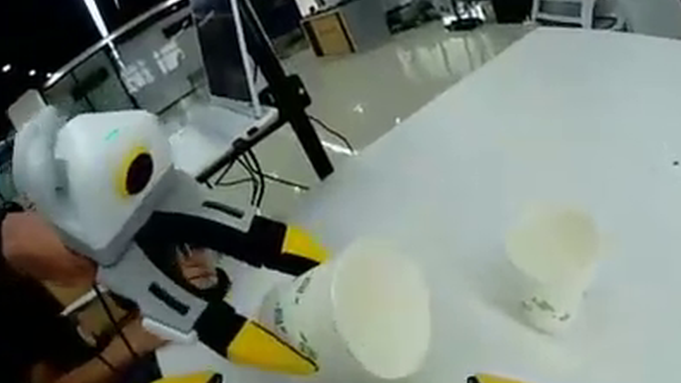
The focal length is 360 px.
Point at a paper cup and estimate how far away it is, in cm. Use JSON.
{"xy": [352, 313], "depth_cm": 15.9}
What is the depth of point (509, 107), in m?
0.566
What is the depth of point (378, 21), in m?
4.278
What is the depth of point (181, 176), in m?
0.222
